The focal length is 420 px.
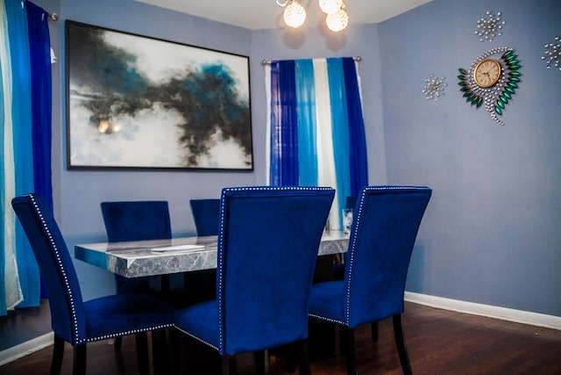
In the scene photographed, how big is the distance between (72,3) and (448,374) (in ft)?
11.8

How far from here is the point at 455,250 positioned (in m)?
3.51

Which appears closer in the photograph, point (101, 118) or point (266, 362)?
point (266, 362)

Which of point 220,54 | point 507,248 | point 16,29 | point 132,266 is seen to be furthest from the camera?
point 220,54

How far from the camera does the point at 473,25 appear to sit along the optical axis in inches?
132

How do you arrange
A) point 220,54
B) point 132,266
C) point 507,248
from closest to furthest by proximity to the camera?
1. point 132,266
2. point 507,248
3. point 220,54

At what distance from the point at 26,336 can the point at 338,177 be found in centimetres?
277

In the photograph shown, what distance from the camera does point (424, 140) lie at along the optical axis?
148 inches

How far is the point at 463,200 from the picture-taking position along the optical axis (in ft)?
11.3

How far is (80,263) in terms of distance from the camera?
10.4 feet

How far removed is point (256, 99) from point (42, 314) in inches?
99.8

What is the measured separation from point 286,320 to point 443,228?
2.49m

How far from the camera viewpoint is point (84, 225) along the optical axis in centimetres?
319

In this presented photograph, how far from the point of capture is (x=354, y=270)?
1.78 m

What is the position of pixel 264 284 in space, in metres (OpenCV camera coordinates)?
(-0.06, 0.34, 1.45)

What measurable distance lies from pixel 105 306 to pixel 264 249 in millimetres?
953

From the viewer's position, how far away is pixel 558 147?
2.86 metres

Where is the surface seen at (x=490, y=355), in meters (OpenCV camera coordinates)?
(1.19, 0.95, 2.37)

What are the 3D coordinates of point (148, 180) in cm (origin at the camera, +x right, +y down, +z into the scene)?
(-110, -6, 349)

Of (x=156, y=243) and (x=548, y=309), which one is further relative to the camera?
(x=548, y=309)

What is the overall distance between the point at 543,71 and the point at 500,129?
48 centimetres

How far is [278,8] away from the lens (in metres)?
3.76

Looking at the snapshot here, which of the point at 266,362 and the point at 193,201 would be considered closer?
the point at 266,362
